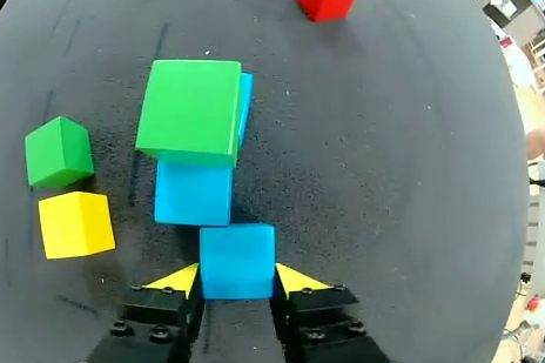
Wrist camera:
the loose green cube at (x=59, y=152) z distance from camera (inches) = 4.0
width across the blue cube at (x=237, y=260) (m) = 0.031
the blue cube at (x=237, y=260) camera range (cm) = 9.8
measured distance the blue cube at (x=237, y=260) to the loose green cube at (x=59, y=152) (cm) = 10.1
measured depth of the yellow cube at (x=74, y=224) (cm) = 9.6
